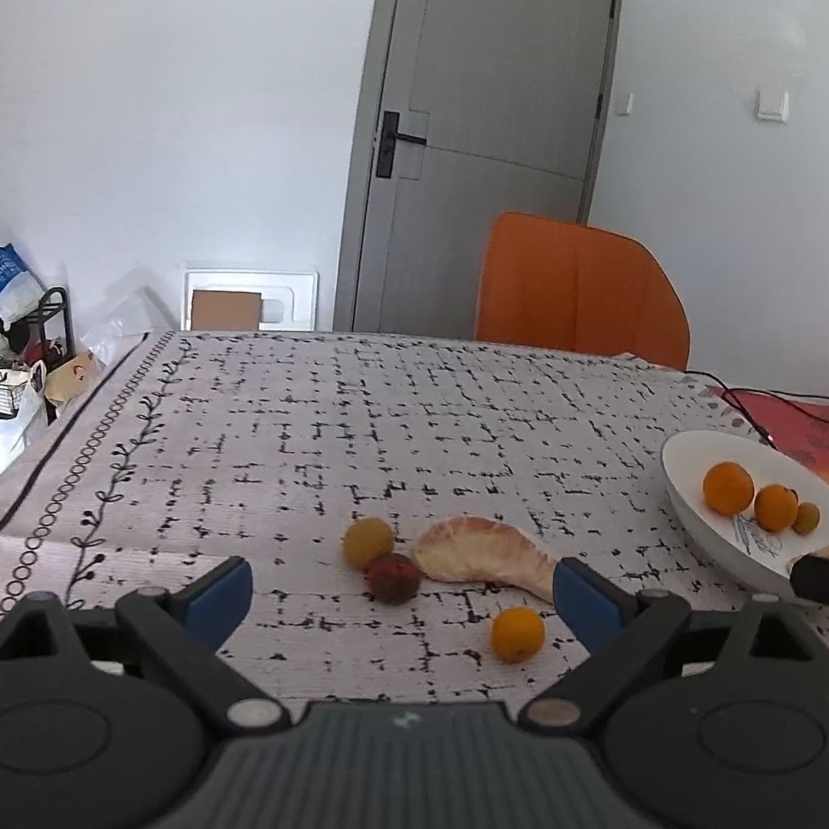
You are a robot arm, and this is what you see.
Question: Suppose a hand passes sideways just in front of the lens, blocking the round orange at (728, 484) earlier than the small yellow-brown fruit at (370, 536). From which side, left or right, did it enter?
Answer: right

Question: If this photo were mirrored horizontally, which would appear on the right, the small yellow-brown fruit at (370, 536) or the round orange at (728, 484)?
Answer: the small yellow-brown fruit

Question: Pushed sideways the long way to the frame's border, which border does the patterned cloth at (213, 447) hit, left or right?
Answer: right

